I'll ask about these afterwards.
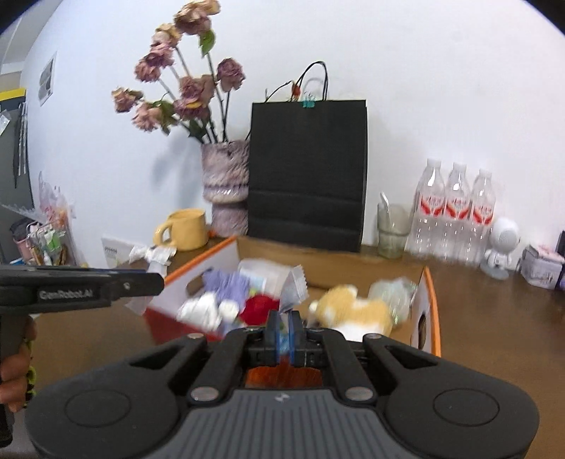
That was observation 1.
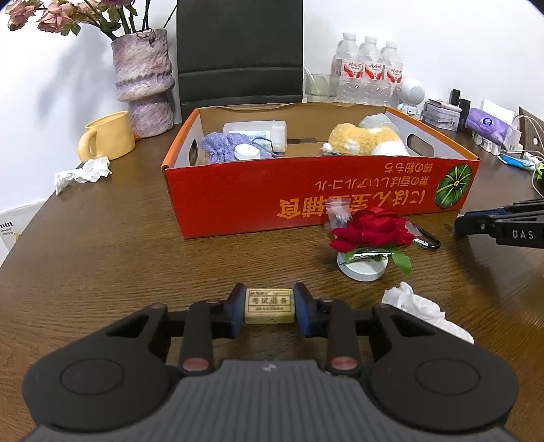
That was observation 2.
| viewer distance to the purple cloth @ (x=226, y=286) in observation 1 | 0.375 metres |
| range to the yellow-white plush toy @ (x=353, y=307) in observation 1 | 0.299 metres |
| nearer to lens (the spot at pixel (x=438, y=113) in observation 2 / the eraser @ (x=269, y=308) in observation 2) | The eraser @ (x=269, y=308) in observation 2 |
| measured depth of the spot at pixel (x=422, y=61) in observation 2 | 0.543 metres |
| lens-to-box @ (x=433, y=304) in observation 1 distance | 0.268 metres |
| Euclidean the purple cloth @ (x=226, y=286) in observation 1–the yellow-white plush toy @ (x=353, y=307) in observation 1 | 0.183 metres |
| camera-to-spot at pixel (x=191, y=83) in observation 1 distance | 0.419 metres |
